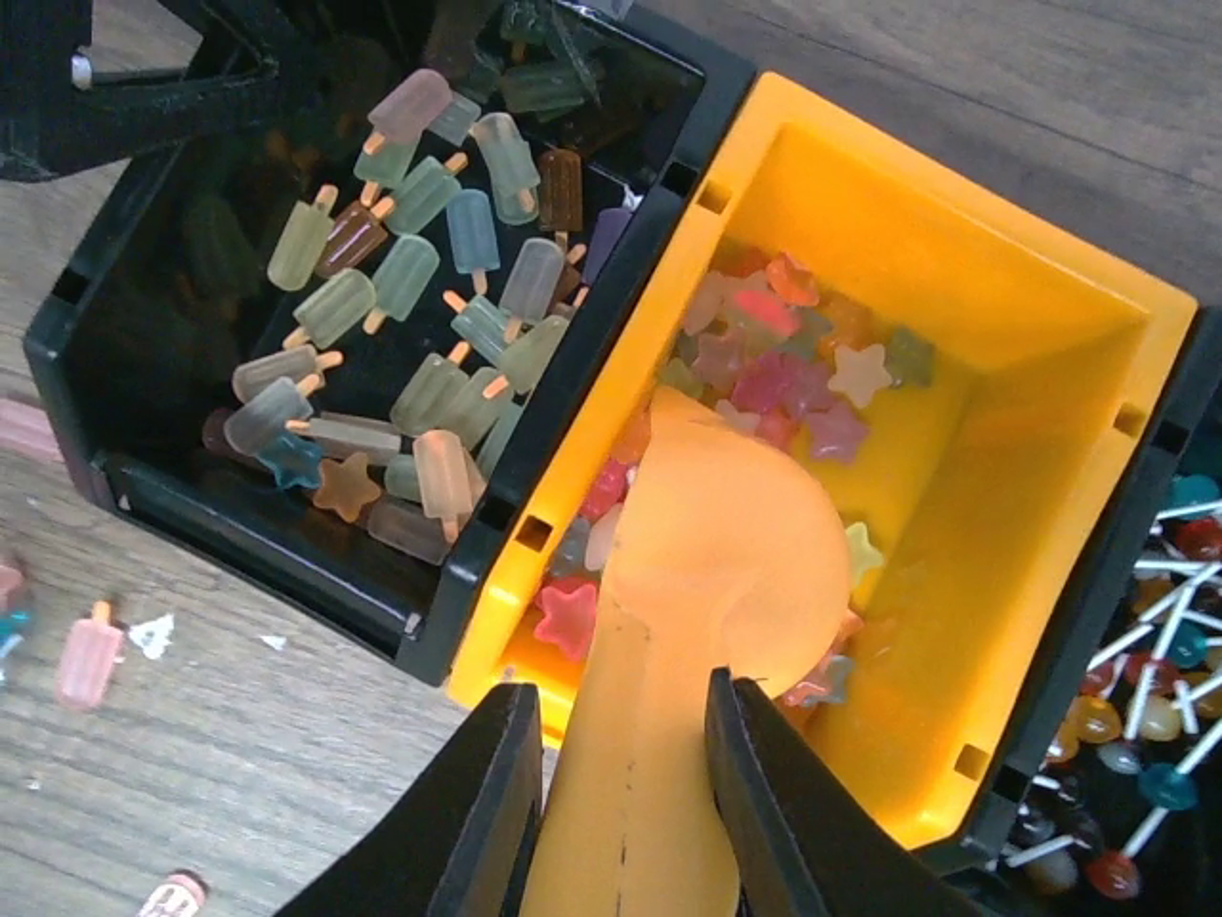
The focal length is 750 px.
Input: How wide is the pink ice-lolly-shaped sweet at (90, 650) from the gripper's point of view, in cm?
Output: 1.5 centimetres.
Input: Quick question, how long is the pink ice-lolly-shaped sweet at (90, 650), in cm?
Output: 3.6 centimetres.
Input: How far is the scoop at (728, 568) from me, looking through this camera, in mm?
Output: 137 millimetres.
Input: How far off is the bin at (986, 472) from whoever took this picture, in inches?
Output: 8.3 inches.
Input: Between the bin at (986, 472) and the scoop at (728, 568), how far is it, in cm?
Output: 11.5 centimetres.
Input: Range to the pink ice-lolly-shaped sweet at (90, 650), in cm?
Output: 23.9 centimetres.
